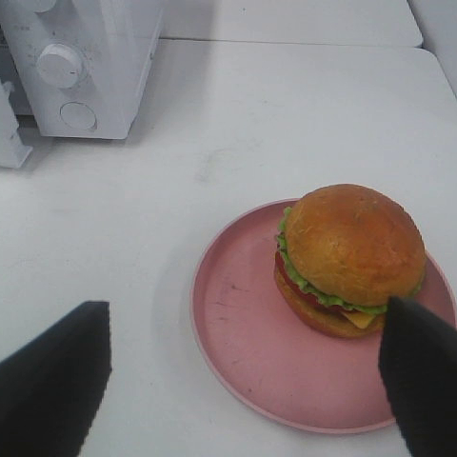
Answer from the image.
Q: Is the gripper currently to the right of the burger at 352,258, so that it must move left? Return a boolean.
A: False
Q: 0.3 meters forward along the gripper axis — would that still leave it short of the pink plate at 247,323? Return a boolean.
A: False
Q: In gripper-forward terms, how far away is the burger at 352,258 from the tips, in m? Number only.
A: 0.183
